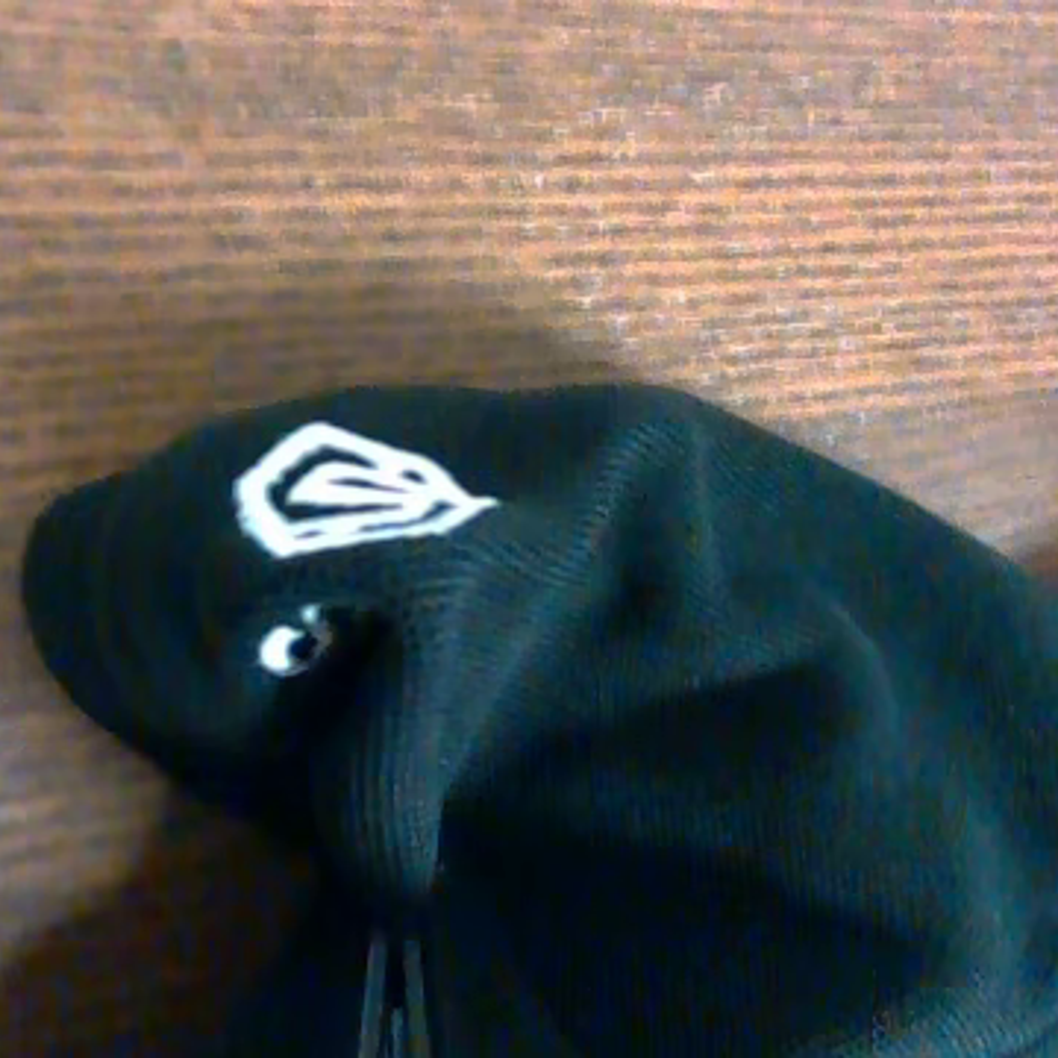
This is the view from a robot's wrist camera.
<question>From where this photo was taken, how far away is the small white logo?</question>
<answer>83 mm</answer>
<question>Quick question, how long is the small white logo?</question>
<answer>19 mm</answer>
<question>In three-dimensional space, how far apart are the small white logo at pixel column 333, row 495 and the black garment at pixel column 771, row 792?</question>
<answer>57 mm</answer>
